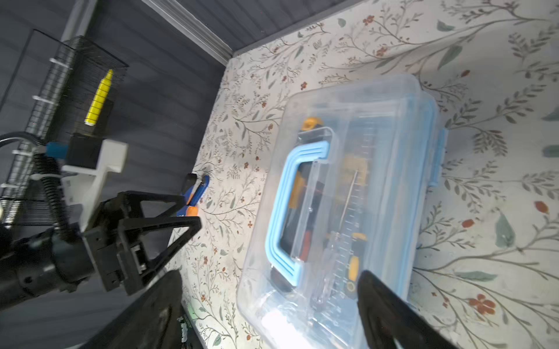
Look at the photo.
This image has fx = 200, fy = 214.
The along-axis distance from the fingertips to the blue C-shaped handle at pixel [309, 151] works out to 0.134 m.
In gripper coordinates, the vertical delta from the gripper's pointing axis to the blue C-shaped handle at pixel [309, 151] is 0.010 m up.
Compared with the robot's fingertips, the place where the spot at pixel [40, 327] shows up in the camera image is lower.
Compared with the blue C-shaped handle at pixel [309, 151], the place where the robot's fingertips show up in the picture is lower.
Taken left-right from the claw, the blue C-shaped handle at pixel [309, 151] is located 0.045 m to the right.
